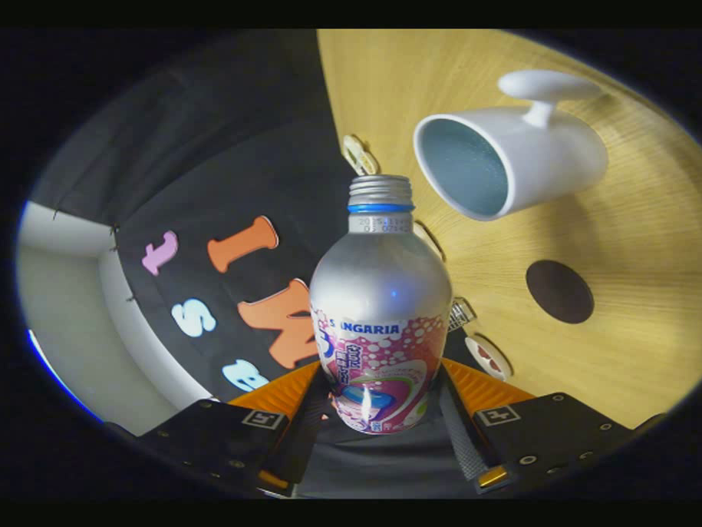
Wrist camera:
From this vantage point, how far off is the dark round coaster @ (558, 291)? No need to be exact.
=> 18 cm.
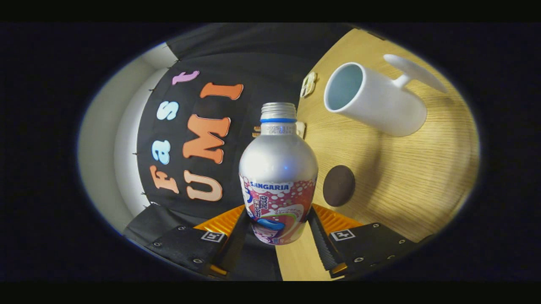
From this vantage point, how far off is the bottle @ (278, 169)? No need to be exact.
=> 9 cm.
